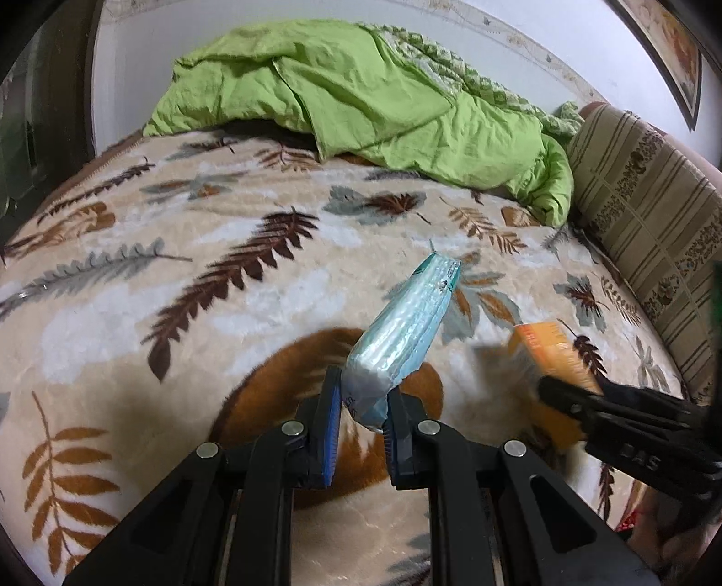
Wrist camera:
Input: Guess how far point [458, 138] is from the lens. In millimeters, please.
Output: 532 mm
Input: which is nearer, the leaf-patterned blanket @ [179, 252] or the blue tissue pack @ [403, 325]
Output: The blue tissue pack
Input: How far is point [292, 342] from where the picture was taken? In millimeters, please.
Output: 183 mm
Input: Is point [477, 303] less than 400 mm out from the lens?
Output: Yes
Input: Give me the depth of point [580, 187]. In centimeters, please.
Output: 55.3 cm
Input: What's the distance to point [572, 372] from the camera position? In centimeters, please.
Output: 15.8 cm
